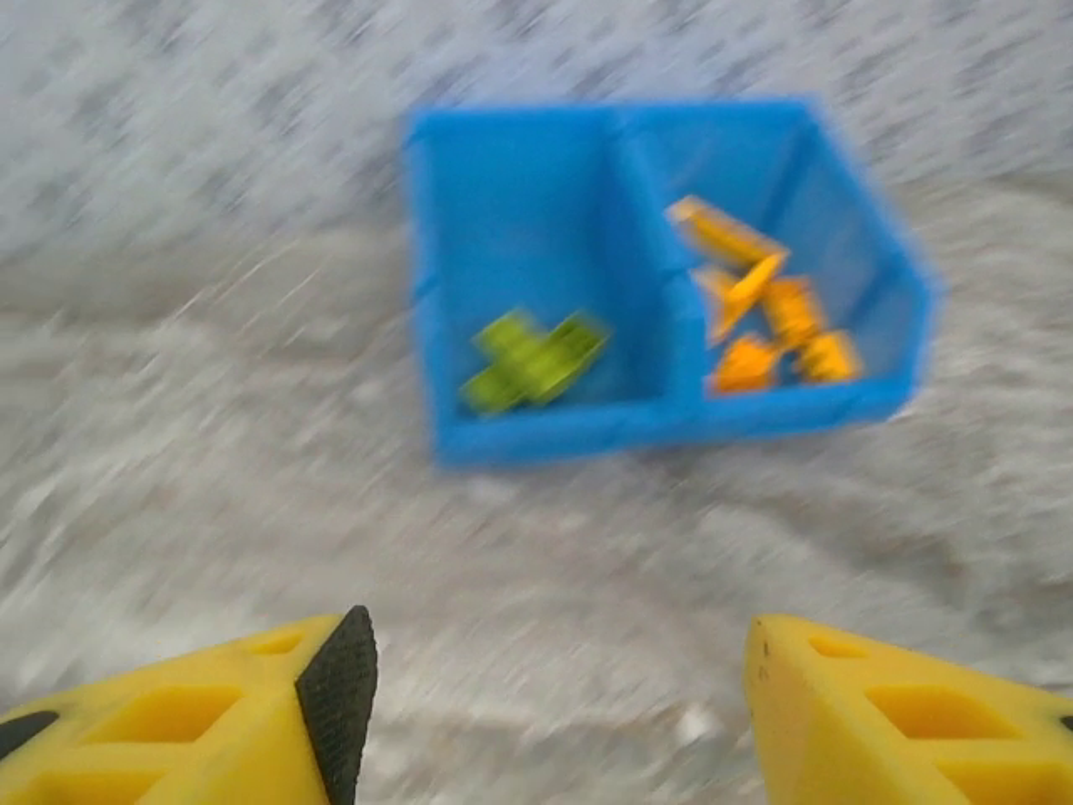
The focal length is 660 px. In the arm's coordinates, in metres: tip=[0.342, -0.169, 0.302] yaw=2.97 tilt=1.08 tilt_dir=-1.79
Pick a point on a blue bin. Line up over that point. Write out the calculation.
Blue bin: at (537, 440)
Going straight down, the gripper lands: below the picture
Gap right in the picture ~ 0.010 m
Gap up in the picture ~ 0.186 m
Picture right, in the arm's axes = (cos(yaw), sin(yaw)) = (cos(2.97), sin(2.97)) = (-0.985, 0.171)
Picture up, in the arm's axes = (-sin(yaw), cos(yaw)) = (-0.171, -0.985)
Move = gap right * picture right + gap up * picture up = 0.010 * (-0.985, 0.171) + 0.186 * (-0.171, -0.985) = (-0.042, -0.181) m
Target = tip + move = (0.342, -0.169) + (-0.042, -0.181) = (0.300, -0.350) m
Distance to move = sqrt((-0.042)**2 + (-0.181)**2) = 0.186 m
Lined up already (within 0.02 m)? 0.186 >= 0.02, so no
